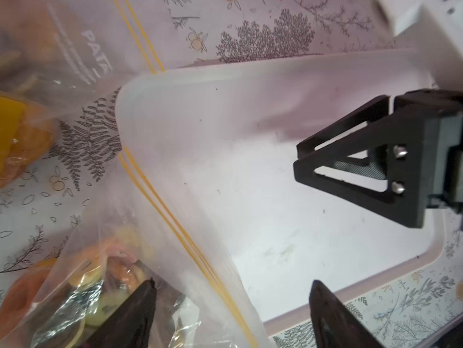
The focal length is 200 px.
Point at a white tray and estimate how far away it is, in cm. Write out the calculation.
Pixel: (222, 121)
Endpoints: (269, 60), (295, 324)
Apparent span = sqrt((295 - 269)^2 + (324 - 60)^2) = 265 px
Real span: about 28.0 cm
Distance = focal length * real span / apparent span = 200 * 28.0 / 265 = 21.1 cm
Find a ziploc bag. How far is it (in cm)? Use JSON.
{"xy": [130, 243], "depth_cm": 18.8}
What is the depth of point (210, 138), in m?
0.206
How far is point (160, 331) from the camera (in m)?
0.188
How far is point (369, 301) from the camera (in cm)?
26.8
